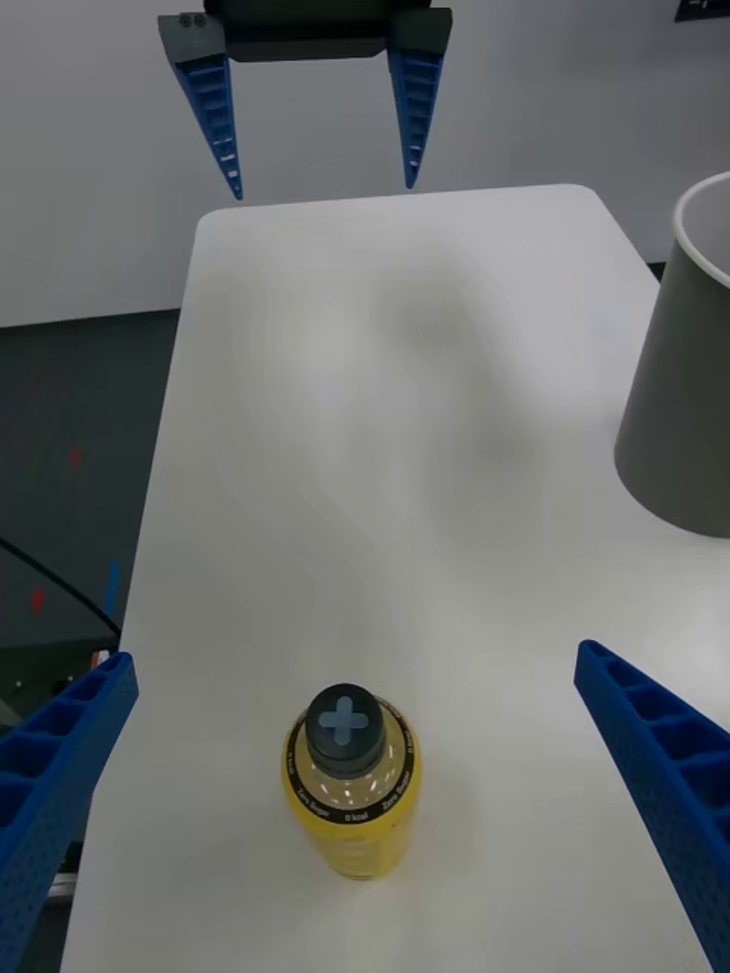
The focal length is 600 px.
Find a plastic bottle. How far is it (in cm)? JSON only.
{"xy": [350, 783], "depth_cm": 23.5}
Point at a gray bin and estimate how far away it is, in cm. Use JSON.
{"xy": [686, 412], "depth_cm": 43.9}
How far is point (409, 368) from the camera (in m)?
0.669
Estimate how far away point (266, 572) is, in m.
0.502
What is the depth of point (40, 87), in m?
1.462
